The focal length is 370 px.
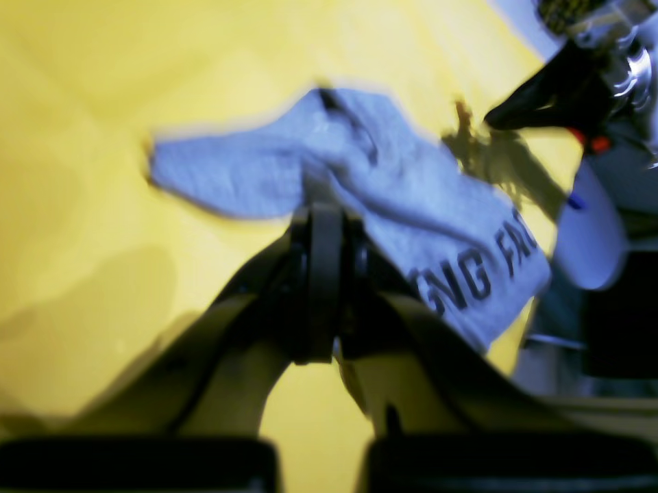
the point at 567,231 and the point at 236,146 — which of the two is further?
the point at 567,231

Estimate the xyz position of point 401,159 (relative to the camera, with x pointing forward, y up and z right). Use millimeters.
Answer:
(318, 74, 61)

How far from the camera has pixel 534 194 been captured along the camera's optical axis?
0.493 metres

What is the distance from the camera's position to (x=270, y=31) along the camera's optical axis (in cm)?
31.0

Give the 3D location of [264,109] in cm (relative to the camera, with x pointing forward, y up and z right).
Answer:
(28.2, 10.4, -4.9)

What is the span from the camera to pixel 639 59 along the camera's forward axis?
302 mm

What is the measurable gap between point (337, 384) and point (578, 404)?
10.87 inches

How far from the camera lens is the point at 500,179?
1.484 feet

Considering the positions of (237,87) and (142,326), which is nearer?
(142,326)

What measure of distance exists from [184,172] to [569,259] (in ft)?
3.963

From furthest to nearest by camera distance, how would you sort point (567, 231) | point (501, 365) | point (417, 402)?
1. point (567, 231)
2. point (501, 365)
3. point (417, 402)

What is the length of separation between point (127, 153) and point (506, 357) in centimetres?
36.1

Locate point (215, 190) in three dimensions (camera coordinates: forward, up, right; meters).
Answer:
(0.239, 0.036, -0.073)

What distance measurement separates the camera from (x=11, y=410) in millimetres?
157

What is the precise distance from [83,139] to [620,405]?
1.540 feet

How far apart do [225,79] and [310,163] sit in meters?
0.086

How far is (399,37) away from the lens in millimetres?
413

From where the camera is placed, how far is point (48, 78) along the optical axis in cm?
20.6

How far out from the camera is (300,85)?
309 mm

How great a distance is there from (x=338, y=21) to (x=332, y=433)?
35.9cm

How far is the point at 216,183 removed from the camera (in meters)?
0.241

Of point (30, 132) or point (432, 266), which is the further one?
point (432, 266)

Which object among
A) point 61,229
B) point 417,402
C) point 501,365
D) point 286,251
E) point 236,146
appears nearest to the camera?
point 417,402
